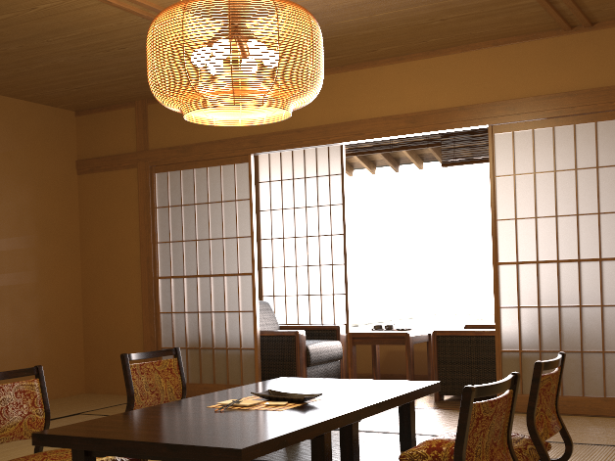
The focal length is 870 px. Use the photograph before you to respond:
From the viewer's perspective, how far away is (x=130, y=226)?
24.2 ft

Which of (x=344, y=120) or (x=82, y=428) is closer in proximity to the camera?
(x=82, y=428)

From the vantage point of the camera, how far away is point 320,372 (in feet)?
23.9

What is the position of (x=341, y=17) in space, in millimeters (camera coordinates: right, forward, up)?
(201, 5298, 1275)

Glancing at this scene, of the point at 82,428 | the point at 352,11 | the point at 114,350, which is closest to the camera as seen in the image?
the point at 82,428

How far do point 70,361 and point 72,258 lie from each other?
2.95 ft

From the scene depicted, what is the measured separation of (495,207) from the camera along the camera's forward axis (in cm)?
593

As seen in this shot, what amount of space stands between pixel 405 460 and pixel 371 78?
324 centimetres

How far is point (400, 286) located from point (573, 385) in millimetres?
6526

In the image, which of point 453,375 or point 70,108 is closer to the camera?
point 453,375

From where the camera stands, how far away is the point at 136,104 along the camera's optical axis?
739 cm

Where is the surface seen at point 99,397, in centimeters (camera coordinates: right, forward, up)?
(-176, 725, -142)

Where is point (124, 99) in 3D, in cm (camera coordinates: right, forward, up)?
(-153, 731, 109)

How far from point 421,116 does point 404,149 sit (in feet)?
6.40

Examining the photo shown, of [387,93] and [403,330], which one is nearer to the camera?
[387,93]

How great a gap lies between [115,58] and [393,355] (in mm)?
3733

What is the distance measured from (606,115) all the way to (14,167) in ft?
14.8

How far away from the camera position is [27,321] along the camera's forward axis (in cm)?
706

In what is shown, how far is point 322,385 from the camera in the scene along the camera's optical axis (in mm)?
4682

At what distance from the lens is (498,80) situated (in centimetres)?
592

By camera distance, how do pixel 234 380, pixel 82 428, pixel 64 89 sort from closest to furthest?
1. pixel 82 428
2. pixel 64 89
3. pixel 234 380

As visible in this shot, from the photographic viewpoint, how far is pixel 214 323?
992 centimetres

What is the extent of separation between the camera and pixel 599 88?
559 centimetres
